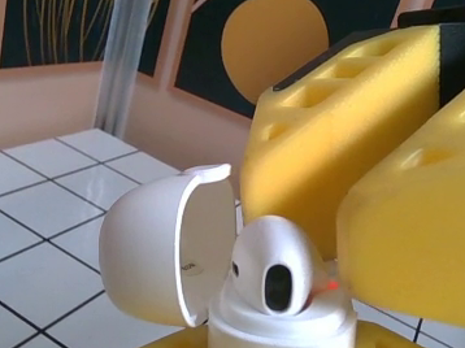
Camera's view: is leftward or rightward the way to push the lid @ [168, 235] so it ends up touching the white earbud @ [274, 268]?
(A) leftward
(B) rightward
Answer:
(B)
Going straight to the white earbud @ [274, 268] from the lid, does the wrist move toward the image's right or left side?
(A) left
(B) right
Answer:
(B)
